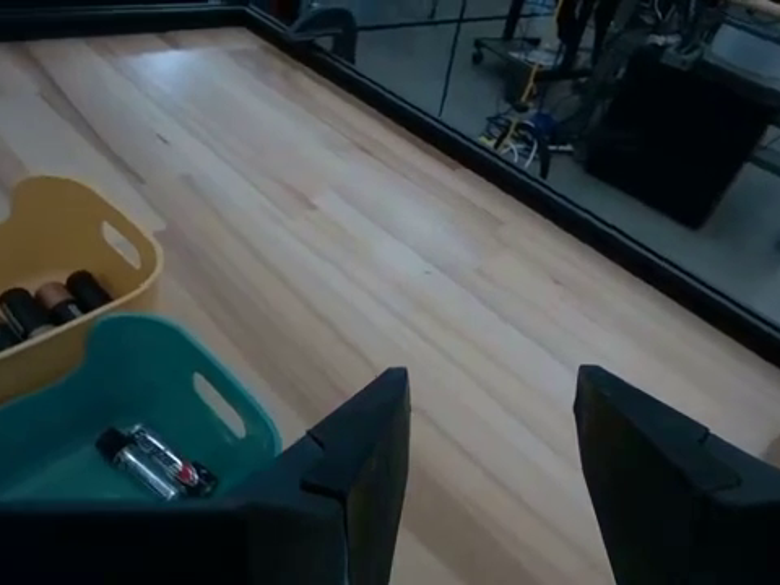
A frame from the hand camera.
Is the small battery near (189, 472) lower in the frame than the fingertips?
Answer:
Yes.
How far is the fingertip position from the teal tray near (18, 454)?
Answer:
From the end effector fingertips to the teal tray near (18, 454) it is 19 centimetres.
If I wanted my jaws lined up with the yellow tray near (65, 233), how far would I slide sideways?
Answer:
To line the gripper up with the yellow tray near (65, 233), it needs to move 20 centimetres left.
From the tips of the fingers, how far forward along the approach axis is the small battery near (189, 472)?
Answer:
Moving straight along its axis, the tool tip reaches the level of the small battery near (189, 472) after 8 centimetres.
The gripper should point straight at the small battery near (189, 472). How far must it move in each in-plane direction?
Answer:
In the plane normal to the approach direction, the tool must move to align with the small battery near (189, 472) by 11 centimetres left and 9 centimetres down.
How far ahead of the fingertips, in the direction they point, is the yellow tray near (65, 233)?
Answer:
Looking down the gripper's axis, the fingertips are behind the yellow tray near (65, 233) by 16 centimetres.
